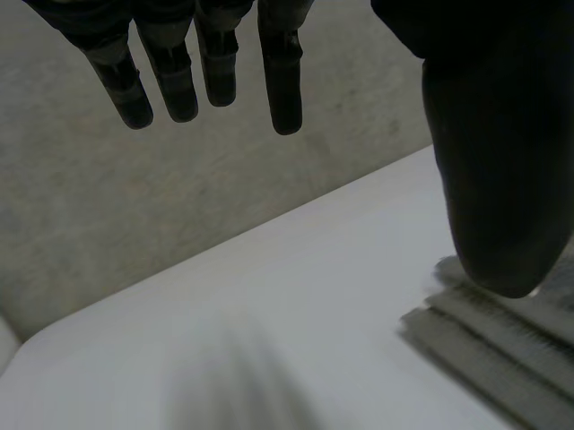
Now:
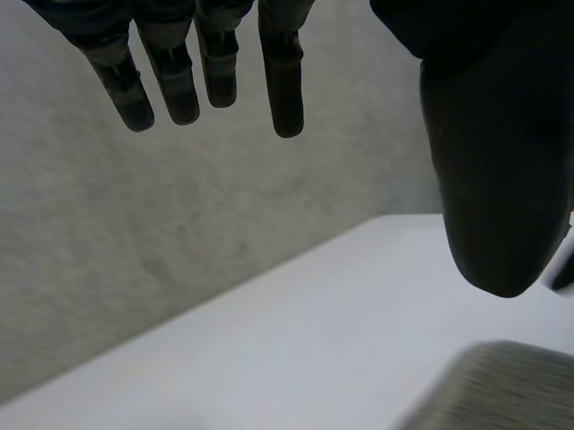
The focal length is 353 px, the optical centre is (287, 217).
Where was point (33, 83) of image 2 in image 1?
out of view
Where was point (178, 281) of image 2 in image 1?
[337, 157]
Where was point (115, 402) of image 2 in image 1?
[307, 243]
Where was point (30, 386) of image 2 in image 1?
[231, 234]
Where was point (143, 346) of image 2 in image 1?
[314, 209]
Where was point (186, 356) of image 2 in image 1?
[359, 212]
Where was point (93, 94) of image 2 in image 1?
out of view
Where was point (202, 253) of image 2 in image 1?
[357, 131]
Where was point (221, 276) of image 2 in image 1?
[373, 154]
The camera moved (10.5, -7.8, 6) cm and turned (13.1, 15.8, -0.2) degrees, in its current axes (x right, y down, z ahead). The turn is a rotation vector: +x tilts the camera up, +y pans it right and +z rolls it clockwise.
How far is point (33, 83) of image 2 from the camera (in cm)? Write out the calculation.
Match in image 1: out of view, so can't triangulate
Depth by eye ≈ 52.5 cm
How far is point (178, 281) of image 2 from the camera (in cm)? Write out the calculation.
Match in image 1: (337, 157)
Lens distortion: small
Without the rotation = (337, 157) rotated by (-13.1, -15.8, 0.2) degrees = (239, 239)
Disparity in x = 239 − 178 = 61 px
Pixels from centre = 239 − 287 = -48 px
Depth = (focal length × move right − pixels from centre × move ahead) ÷ disparity = (353 × 10.5 − (-48) × 6) ÷ 61 = (3706.5 − (-288)) ÷ 61 = 3994.5 ÷ 61 = 65.5 cm
